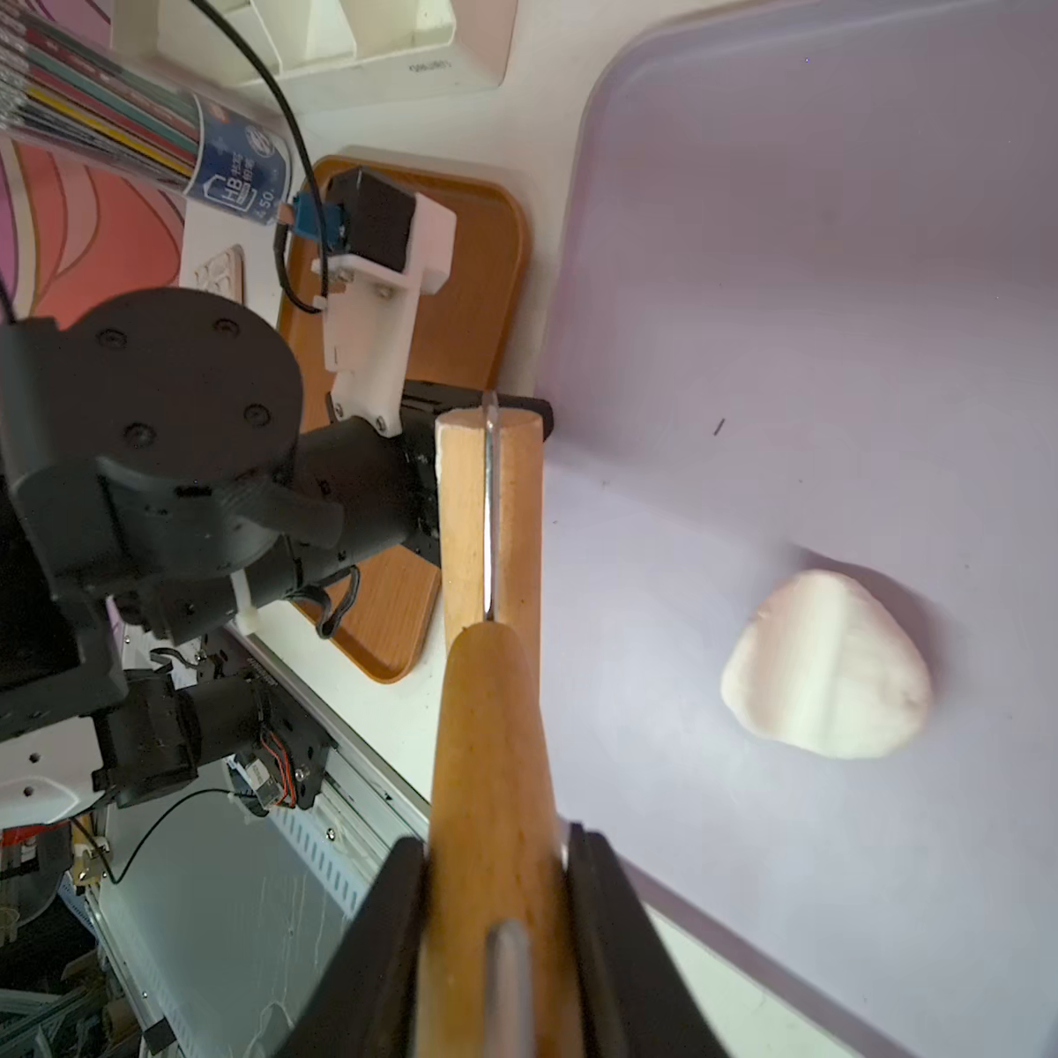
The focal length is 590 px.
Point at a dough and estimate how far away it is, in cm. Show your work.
Position in the image: (823, 681)
Opposite edges: (770, 737), (890, 617)
Size in the image = √((890 − 770)² + (737 − 617)²) = 170 px
Actual size ≈ 6.9 cm
Distance from the camera = focal length × actual size ÷ size in the image = 590 × 6.9 ÷ 170 = 23.9 cm
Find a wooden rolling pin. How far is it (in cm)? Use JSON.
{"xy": [494, 839], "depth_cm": 7.8}
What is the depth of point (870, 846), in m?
0.246
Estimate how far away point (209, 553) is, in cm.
17.1
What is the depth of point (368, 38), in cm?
35.4
